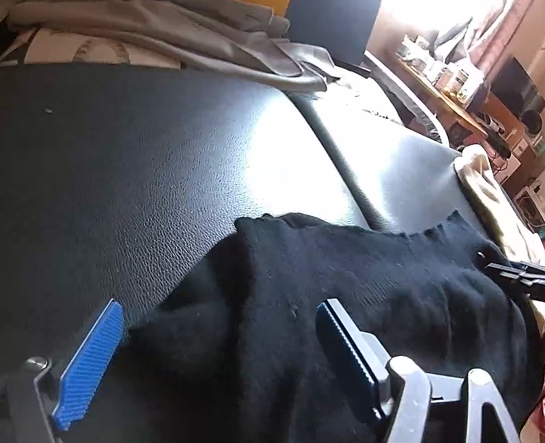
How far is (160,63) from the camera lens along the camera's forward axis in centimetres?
50.3

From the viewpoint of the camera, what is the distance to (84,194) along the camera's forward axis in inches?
6.79

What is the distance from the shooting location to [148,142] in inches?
8.92

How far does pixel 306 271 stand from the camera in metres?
0.189

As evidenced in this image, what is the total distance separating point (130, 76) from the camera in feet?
0.912

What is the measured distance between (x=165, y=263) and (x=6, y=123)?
0.190 m

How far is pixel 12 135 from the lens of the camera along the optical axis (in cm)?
16.9

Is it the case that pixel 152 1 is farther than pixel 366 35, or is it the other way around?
pixel 366 35

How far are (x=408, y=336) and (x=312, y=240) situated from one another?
0.100 m

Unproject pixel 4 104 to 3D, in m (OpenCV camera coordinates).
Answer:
(-0.240, -0.110, 0.181)

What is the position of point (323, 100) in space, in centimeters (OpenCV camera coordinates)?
(8.3, -18.1, 43.1)

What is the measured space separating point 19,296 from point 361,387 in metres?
0.165

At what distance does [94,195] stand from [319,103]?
1.124 ft

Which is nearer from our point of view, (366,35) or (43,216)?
(43,216)

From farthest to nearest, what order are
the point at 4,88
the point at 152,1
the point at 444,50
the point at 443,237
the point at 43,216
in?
the point at 444,50 > the point at 152,1 > the point at 443,237 > the point at 4,88 > the point at 43,216

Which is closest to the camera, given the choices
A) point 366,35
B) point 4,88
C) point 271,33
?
point 4,88

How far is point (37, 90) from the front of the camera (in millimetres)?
208

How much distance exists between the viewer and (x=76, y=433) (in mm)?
94

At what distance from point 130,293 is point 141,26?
57.9cm

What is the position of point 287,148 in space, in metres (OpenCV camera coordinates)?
(0.016, -0.073, 0.303)

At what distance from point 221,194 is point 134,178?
66 mm

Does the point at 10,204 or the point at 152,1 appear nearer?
the point at 10,204

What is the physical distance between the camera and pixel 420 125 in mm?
857
